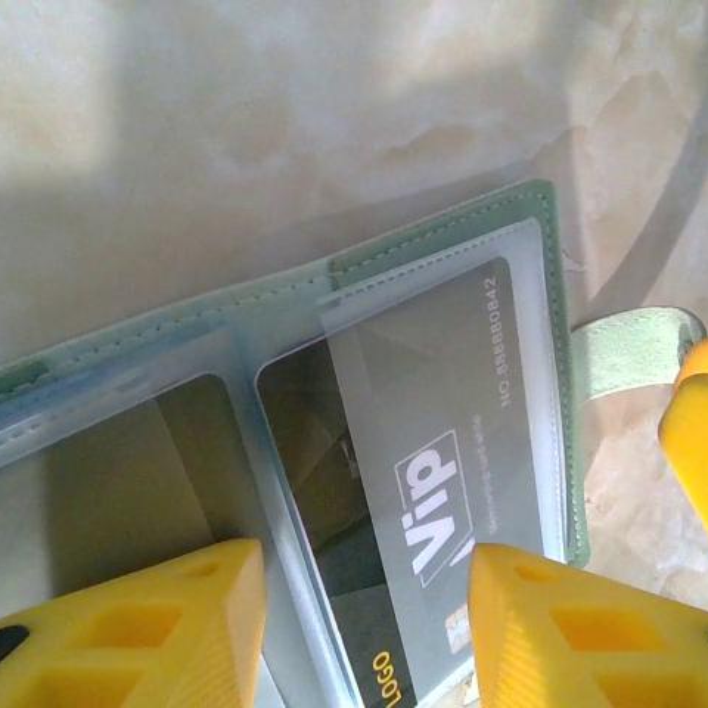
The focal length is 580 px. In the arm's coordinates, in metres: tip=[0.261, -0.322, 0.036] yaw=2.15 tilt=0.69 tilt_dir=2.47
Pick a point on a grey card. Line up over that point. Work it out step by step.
Grey card: pixel (428, 369)
Where the gripper would land: (336, 546)
Gap right in the image ~ 0.021 m
Gap up in the image ~ 0.028 m
Image right, in the arm's axes = (cos(yaw), sin(yaw)) = (cos(2.15), sin(2.15)) = (-0.547, 0.837)
Image up, in the arm's axes = (-sin(yaw), cos(yaw)) = (-0.837, -0.547)
Move = gap right * image right + gap up * image up = 0.021 * (-0.547, 0.837) + 0.028 * (-0.837, -0.547) = (-0.035, 0.002) m
Goal = tip + move = (0.261, -0.322) + (-0.035, 0.002) = (0.226, -0.320) m
Length of the move = sqrt((-0.035)**2 + 0.002**2) = 0.035 m
Lined up already (within 0.02 m)? 0.035 >= 0.02, so no
